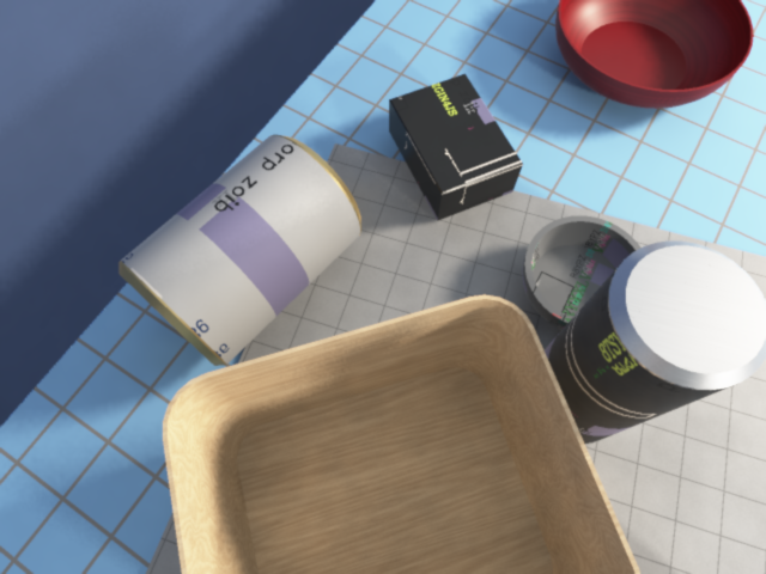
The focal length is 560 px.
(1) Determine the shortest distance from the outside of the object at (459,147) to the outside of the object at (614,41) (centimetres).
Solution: 7 centimeters
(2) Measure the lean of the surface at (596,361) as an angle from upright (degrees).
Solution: 0 deg
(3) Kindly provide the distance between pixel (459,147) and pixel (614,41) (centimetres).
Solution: 18 centimeters
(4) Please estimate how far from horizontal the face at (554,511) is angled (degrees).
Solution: 90 deg
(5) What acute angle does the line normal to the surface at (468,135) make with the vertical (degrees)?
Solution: 0 deg
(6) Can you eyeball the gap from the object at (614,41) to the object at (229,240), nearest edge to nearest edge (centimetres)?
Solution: 18 centimeters
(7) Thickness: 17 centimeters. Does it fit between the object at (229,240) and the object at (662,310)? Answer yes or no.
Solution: no
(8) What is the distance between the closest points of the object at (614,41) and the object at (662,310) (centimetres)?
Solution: 17 centimeters
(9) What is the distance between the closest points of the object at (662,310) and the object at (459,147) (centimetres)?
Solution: 10 centimeters
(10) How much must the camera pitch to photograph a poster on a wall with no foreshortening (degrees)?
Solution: 67 deg
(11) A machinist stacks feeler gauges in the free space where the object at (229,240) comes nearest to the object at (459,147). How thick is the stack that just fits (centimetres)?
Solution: 5 centimeters
